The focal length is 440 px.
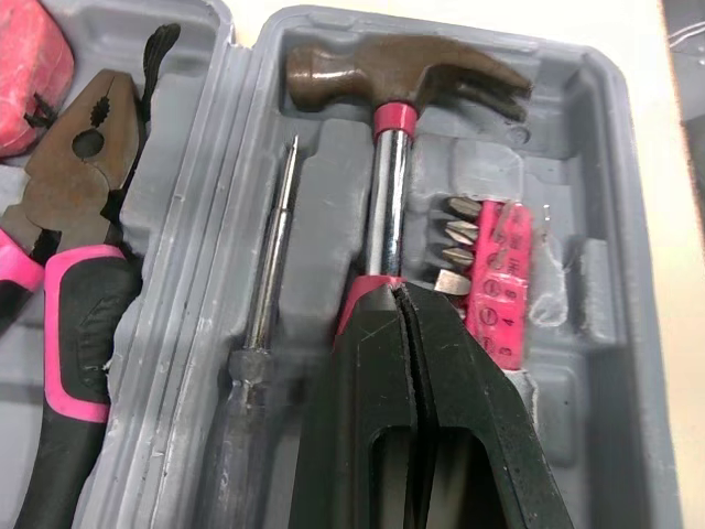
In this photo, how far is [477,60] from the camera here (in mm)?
129

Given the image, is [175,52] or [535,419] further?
[175,52]

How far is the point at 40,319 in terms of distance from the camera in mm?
112

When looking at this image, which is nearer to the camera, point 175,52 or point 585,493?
point 585,493

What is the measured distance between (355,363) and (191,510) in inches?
2.37

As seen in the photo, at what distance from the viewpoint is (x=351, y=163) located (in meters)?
0.127

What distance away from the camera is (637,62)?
0.556 ft

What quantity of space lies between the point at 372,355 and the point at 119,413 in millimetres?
67

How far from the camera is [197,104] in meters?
0.130

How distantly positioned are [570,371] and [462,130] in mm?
82

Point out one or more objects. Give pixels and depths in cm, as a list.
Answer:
- hammer (386, 144): 12.8 cm
- case (622, 244): 11.9 cm
- pliers (77, 211): 11.5 cm

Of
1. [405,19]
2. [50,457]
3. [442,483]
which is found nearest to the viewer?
[442,483]

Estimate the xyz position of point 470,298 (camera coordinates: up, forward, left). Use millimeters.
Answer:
(-9, 112, -30)

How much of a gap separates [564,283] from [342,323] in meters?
0.062

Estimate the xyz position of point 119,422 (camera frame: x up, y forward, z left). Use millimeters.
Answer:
(-36, 97, 53)

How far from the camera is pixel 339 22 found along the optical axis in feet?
0.458

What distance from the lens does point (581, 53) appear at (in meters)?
0.141

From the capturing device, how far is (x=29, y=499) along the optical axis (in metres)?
0.092
